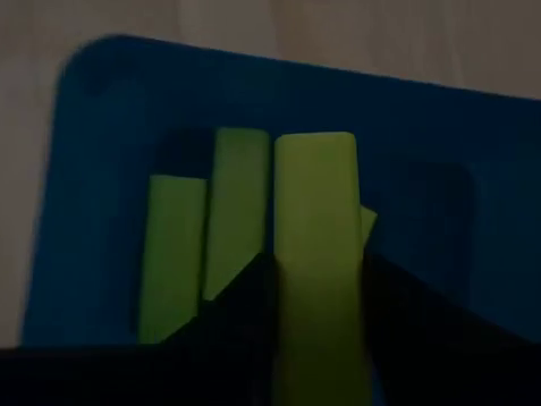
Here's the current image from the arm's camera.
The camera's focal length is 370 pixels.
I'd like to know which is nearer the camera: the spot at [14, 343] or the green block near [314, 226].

green block near [314, 226]

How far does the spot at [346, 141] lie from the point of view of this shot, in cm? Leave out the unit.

10

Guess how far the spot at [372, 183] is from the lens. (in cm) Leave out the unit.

18

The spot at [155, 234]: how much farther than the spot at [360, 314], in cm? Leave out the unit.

7

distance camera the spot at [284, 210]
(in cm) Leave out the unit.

10

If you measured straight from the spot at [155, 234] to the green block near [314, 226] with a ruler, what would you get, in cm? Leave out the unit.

9

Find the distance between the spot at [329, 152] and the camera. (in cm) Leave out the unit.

10

